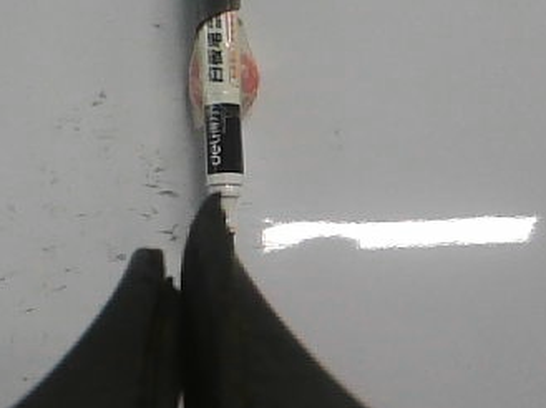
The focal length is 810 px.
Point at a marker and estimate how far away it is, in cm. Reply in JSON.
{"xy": [224, 78], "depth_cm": 32.0}
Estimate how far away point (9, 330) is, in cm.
32.7
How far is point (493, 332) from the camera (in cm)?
32.2
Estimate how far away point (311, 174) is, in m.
0.337
